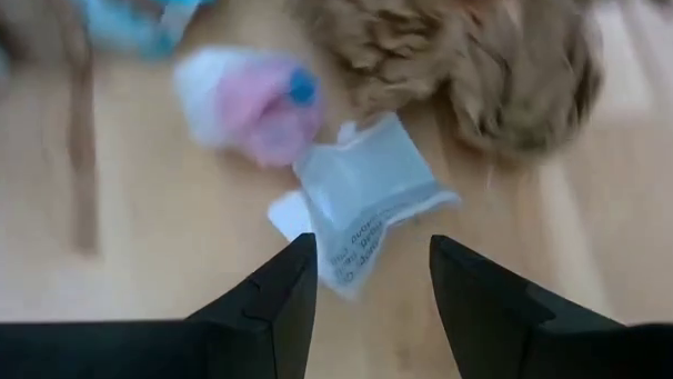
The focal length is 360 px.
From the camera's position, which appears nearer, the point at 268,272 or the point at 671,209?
the point at 268,272

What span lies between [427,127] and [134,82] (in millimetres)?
120

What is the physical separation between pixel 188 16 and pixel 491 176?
0.13 m

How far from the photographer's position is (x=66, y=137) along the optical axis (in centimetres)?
14.5

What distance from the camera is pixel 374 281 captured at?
0.13 metres

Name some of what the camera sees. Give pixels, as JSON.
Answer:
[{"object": "clear wrapper", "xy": [371, 193]}]

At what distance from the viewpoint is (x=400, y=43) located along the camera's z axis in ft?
0.41

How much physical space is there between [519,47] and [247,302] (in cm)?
11.6

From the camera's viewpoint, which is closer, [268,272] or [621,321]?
[268,272]

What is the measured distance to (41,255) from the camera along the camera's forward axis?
0.14 m

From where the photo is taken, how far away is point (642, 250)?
0.13 m

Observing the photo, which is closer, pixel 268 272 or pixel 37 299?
pixel 268 272

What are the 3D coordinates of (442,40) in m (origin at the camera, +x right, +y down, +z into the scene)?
(0.037, -0.052, 0.125)

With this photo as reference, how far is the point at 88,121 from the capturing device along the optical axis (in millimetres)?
146

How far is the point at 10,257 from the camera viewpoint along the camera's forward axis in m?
0.14

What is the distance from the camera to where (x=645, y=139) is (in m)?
0.14

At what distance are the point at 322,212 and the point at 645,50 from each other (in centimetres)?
15.0

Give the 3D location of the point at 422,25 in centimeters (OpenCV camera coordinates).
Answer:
(3.1, -5.8, 12.7)
